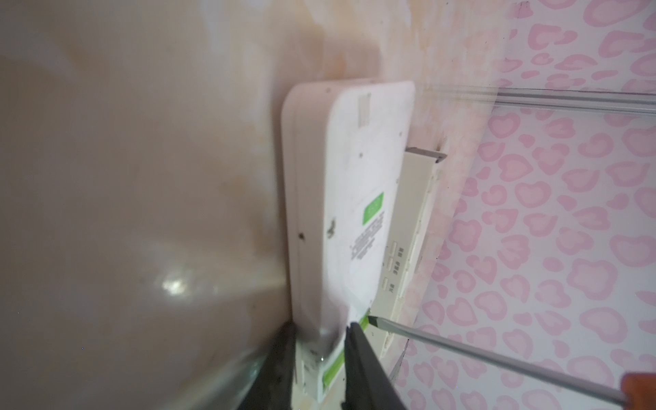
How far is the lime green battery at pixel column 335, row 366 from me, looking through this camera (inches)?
around 4.1 inches
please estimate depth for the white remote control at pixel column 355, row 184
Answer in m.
around 0.068 meters
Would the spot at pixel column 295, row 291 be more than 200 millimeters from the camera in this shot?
no
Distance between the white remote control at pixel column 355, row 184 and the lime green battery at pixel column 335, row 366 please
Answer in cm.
around 8.3 centimeters
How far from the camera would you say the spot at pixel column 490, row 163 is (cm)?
around 66.4 centimeters
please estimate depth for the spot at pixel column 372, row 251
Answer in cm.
around 10.1 centimeters
